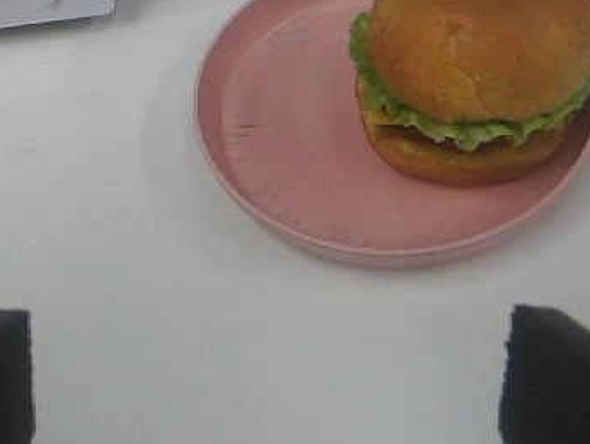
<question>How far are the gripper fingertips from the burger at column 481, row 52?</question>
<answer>25.9 centimetres.</answer>
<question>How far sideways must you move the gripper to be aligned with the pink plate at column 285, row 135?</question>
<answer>1.6 centimetres right.</answer>
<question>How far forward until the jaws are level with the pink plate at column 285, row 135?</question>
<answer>32.6 centimetres.</answer>
